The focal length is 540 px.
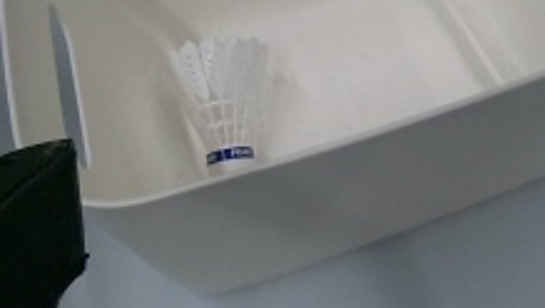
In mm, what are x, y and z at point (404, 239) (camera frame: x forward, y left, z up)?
(289, -70, -45)

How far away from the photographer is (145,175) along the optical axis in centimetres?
27.9

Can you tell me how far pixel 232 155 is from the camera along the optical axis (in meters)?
0.291

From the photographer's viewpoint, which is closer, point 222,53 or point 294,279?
point 294,279

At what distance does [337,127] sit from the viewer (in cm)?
31.9

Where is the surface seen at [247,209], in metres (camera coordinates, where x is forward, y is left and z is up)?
(0.177, 0.008, -0.018)

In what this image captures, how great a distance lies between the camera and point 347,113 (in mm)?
322

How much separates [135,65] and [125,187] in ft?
0.339

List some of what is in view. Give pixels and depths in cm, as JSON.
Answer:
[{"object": "white shuttlecock", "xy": [225, 100], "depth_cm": 30.6}]

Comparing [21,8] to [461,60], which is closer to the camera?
[21,8]

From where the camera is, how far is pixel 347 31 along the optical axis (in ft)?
1.142

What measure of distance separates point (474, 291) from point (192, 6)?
229 mm

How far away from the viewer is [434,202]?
24.6cm

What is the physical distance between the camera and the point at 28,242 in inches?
3.02

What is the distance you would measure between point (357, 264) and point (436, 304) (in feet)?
0.144

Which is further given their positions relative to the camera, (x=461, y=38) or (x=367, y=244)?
(x=461, y=38)

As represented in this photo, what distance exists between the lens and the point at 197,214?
169 mm

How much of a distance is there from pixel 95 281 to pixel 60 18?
13.9cm
